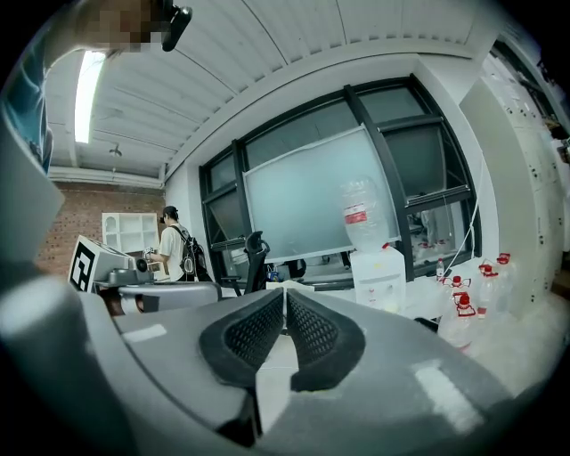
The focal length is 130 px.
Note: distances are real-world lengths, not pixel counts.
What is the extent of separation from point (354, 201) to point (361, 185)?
9.9cm

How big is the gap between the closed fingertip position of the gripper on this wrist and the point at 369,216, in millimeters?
736

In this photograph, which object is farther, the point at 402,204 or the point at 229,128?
the point at 229,128

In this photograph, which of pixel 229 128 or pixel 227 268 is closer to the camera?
pixel 229 128

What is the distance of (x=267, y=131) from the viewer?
63.99 inches

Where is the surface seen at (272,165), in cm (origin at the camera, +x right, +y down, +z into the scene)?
(-16.6, -73.9, 156.4)

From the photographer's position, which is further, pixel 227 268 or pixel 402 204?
pixel 227 268

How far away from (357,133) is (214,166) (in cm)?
223.0

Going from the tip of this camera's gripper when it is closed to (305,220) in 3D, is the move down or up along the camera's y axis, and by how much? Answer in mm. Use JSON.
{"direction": "up", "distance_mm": 106}

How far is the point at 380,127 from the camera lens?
3.149ft

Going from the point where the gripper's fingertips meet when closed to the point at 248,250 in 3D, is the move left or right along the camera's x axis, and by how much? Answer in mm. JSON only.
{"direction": "left", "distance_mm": 267}

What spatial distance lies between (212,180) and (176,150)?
88.0cm

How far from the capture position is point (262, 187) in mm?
1634

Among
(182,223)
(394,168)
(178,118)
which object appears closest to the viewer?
(394,168)

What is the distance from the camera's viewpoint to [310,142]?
1411 mm

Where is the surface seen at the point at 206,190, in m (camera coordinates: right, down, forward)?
(-1.396, -0.620, 2.128)

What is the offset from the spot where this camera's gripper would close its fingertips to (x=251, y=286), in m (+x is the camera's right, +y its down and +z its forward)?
(-0.234, 0.379, 0.783)

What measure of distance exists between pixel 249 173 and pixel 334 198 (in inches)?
45.10

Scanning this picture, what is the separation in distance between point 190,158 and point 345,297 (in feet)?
9.47

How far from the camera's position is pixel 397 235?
1.03 metres

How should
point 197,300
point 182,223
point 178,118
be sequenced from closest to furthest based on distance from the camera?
point 197,300, point 178,118, point 182,223

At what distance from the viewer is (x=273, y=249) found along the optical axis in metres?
1.62

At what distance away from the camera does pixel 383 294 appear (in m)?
0.61

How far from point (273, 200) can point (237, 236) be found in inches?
30.38

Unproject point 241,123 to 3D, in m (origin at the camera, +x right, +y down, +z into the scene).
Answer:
(-0.574, -1.339, 1.471)

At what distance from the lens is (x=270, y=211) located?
160.0 centimetres

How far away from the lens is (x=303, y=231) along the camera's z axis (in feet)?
4.73
